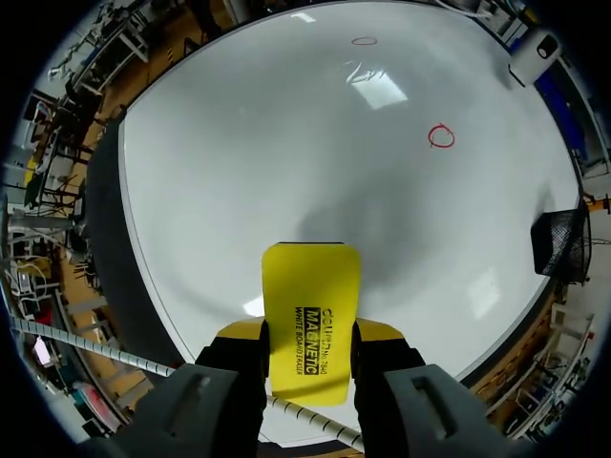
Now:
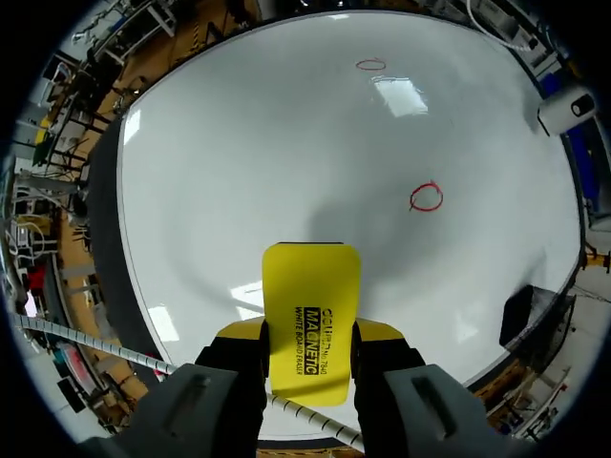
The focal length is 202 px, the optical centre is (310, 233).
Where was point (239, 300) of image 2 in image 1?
hidden
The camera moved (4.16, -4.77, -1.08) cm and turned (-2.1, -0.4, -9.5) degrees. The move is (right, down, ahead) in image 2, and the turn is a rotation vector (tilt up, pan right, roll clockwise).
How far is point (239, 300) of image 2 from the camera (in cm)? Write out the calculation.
In image 1: hidden, so can't triangulate
Depth ≈ 17.5 cm
